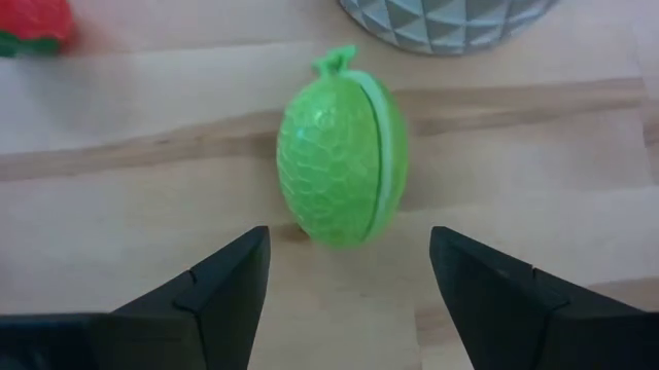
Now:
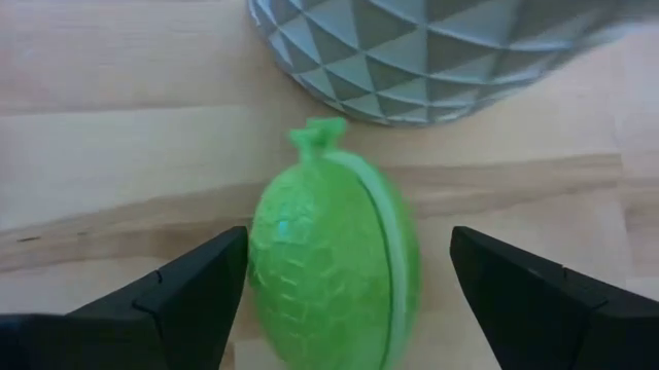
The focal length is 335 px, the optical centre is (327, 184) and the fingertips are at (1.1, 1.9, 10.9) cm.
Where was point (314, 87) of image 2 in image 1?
[372, 20]
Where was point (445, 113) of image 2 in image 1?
[479, 35]
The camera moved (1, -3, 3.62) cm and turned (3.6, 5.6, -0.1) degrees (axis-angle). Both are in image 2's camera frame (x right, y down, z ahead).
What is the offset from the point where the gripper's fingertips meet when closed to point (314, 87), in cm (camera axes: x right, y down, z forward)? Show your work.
In image 1: (372, 20)
Lens distortion: small
Corrected for the turn = (372, 20) rotated by (-3.6, -5.6, 0.1) degrees = (338, 47)
Parallax in y = 47 − 87 = -40 px
Pixels from centre = 47 − 184 = -137 px
Depth = (focal length × move down − pixels from centre × move ahead) ÷ parallax = (335 × (-3) − (-137) × 3.62) ÷ (-40) = (-1005 − (-495.94)) ÷ (-40) = -509.06 ÷ (-40) = 12.7 cm
Right of the camera = (x − centre x) × depth ÷ focal length = (314 − 327) × 12.7 ÷ 335 = -0.5 cm
Down from the camera = (y − centre y) × depth ÷ focal length = (87 − 184) × 12.7 ÷ 335 = -3.7 cm
Offset = (right, down, depth) − fingertips = (-0.5, -3.7, 12.7) − (1.1, 1.9, 10.9) = (-1.6, -5.6, 1.8) cm
Between the fingers? no
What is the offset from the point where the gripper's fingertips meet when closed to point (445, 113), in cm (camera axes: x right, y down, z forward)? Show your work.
In image 1: (479, 35)
Lens distortion: small
Corrected for the turn = (479, 35) rotated by (-3.6, -5.6, 0.1) degrees = (438, 65)
Parallax in y = 65 − 113 = -48 px
Pixels from centre = 65 − 184 = -119 px
Depth = (focal length × move down − pixels from centre × move ahead) ÷ parallax = (335 × (-3) − (-119) × 3.62) ÷ (-48) = (-1005 − (-430.78)) ÷ (-48) = -574.22 ÷ (-48) = 12.0 cm
Right of the camera = (x − centre x) × depth ÷ focal length = (445 − 327) × 12.0 ÷ 335 = 4.2 cm
Down from the camera = (y − centre y) × depth ÷ focal length = (113 − 184) × 12.0 ÷ 335 = -2.5 cm
Offset = (right, down, depth) − fingertips = (4.2, -2.5, 12.0) − (1.1, 1.9, 10.9) = (3.1, -4.4, 1.1) cm
Between the fingers? no
